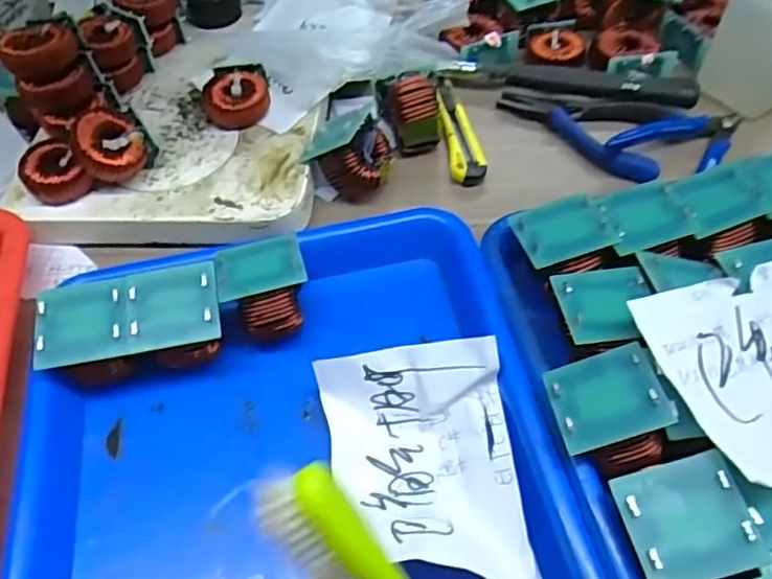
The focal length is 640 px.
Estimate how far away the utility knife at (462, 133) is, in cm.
46.3
